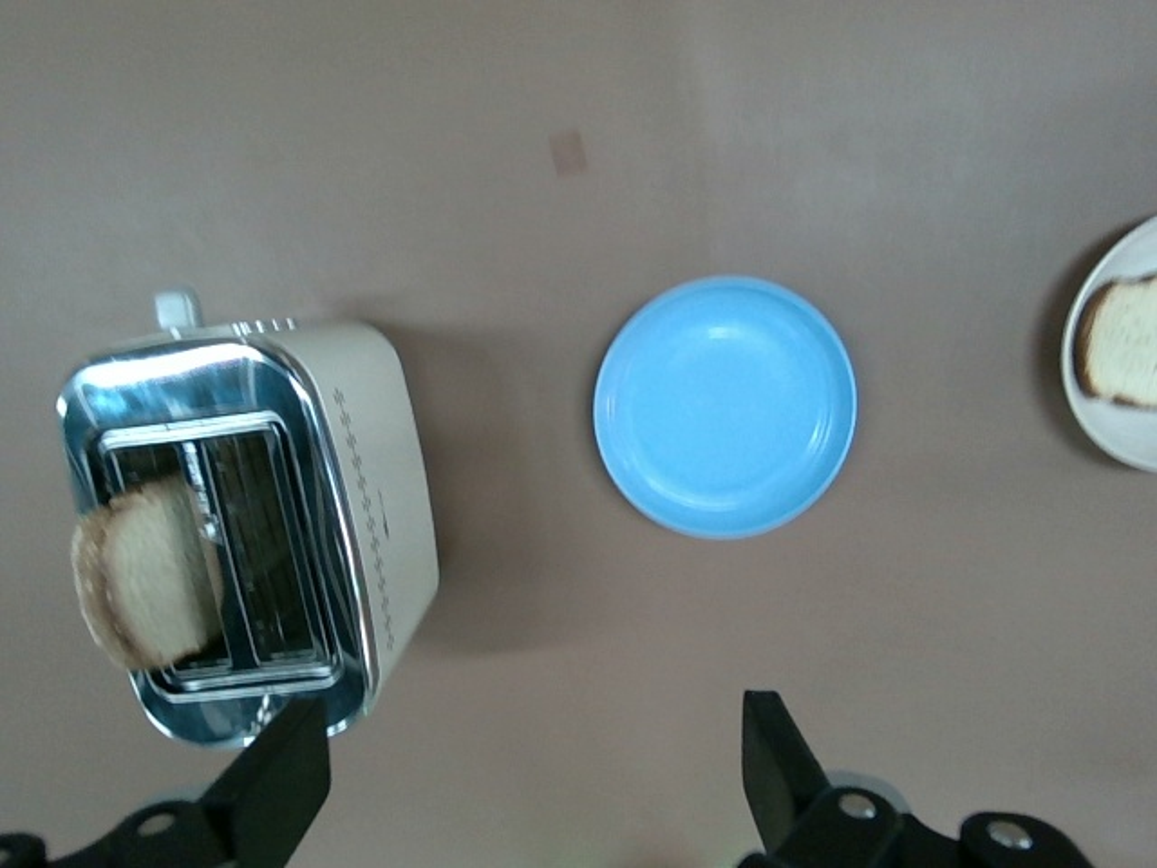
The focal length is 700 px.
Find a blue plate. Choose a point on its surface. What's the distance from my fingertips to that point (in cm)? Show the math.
Where the fingertips would meet: pixel (540, 706), depth ≈ 16.4 cm
Blue plate: pixel (725, 389), depth ≈ 54.4 cm
Forward = object depth - fingertip depth = 54.4 - 16.4 = 38.0 cm
Right of the fingertips ≈ 12.0 cm
Down from the fingertips ≈ -10.3 cm
Total distance = √(forward² + right² + down²) = √(38.0² + 12.0² + (-10.3)²) = 41.2 cm
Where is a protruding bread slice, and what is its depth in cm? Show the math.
Pixel: (147, 577)
Edge pixels: (116, 498), (174, 660)
Span in the image = √((174 - 116)² + (660 - 498)²) = 172 px
Actual span ≈ 9.6 cm
Distance = focal length × actual span / span in the image = 700 × 9.6 / 172 = 39.1 cm
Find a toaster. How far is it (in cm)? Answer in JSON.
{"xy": [282, 416], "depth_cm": 38.0}
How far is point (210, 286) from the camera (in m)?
0.544
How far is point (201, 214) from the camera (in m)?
0.533
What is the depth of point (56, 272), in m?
0.544
